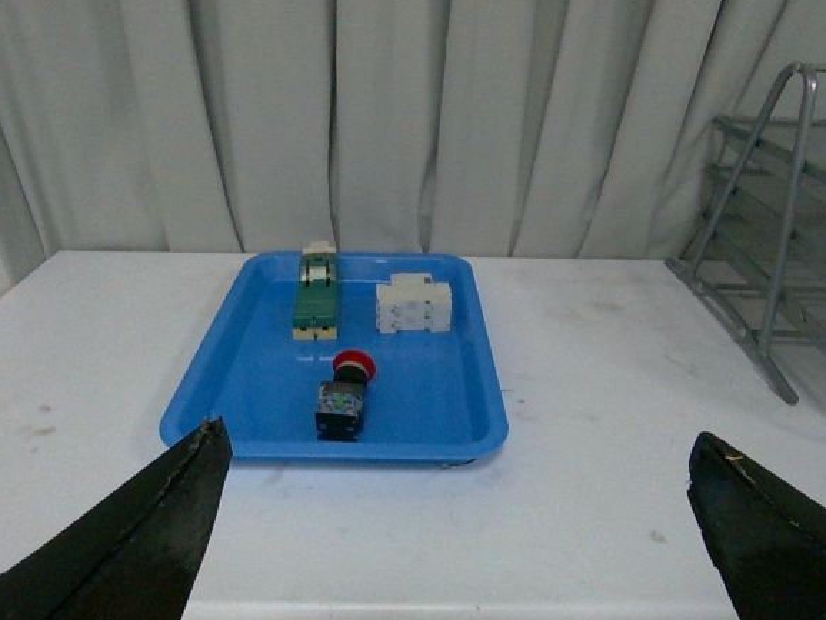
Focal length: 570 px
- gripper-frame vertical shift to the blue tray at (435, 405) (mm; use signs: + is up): -259
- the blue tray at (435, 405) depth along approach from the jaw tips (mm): 317
